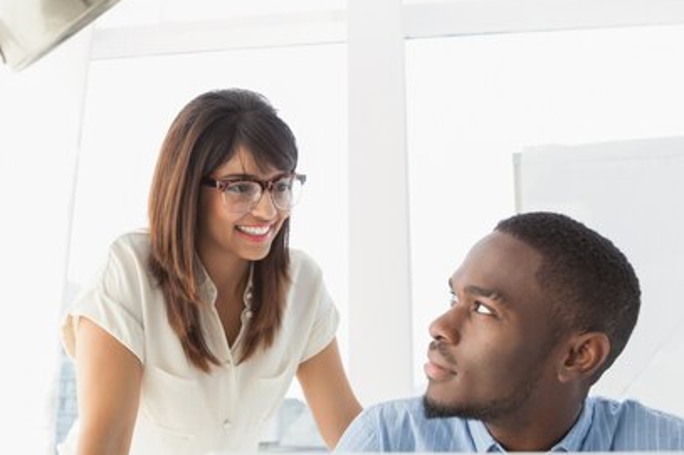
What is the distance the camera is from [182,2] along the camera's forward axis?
2.62 meters

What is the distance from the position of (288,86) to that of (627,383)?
1.46 meters

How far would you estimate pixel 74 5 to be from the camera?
0.60 m

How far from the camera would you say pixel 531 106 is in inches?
92.8

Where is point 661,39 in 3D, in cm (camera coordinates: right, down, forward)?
(105, -62, 239)

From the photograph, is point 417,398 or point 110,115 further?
point 110,115

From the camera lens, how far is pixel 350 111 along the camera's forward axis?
7.62 feet

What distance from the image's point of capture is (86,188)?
251 centimetres

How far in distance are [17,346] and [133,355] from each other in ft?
3.99

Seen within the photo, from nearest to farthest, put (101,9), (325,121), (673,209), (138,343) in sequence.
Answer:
(101,9) < (138,343) < (673,209) < (325,121)

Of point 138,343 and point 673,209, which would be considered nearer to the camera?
point 138,343

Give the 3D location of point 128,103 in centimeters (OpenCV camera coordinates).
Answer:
(-75, -44, 260)

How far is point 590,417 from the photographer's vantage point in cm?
110

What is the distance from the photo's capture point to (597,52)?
2389mm

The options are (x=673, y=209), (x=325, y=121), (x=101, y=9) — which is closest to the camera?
(x=101, y=9)

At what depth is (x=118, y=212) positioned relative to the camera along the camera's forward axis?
249 centimetres

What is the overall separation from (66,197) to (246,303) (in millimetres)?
1369

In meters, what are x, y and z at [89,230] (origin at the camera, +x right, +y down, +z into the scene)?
(-0.86, 0.01, 2.49)

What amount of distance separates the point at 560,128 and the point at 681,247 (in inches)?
21.2

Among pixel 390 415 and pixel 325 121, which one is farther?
pixel 325 121

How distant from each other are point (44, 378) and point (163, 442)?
1.21 metres

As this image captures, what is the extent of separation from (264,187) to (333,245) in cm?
118

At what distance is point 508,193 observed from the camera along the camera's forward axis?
2298 millimetres
